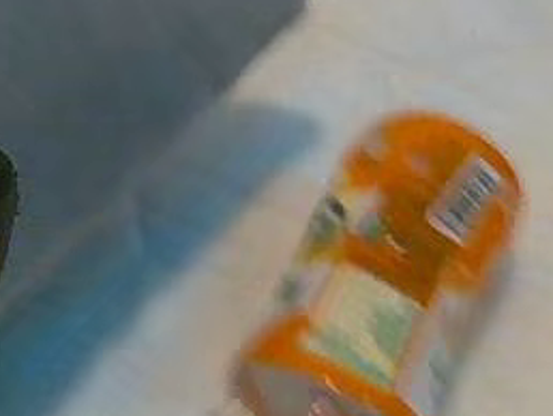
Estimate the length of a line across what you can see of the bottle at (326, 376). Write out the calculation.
Real span ≈ 4.9 cm
Endpoints: (246, 349), (438, 415)
Span in the image = √((438 - 246)² + (415 - 349)²) = 203 px
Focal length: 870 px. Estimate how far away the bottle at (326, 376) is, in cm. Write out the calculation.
Distance = focal length × real span / span in the image = 870 × 4.9 / 203 = 21.0 cm
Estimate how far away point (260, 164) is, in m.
0.32
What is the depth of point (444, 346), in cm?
21.2
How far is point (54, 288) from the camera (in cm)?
28.5
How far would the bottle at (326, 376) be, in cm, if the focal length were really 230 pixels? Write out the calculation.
Distance = focal length × real span / span in the image = 230 × 4.9 / 203 = 5.6 cm
